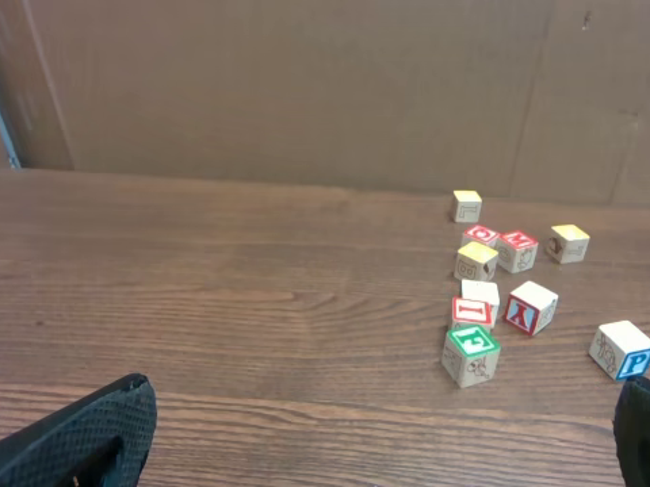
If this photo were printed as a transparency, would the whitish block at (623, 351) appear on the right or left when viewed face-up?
right

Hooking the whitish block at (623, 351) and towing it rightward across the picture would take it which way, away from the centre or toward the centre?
away from the centre

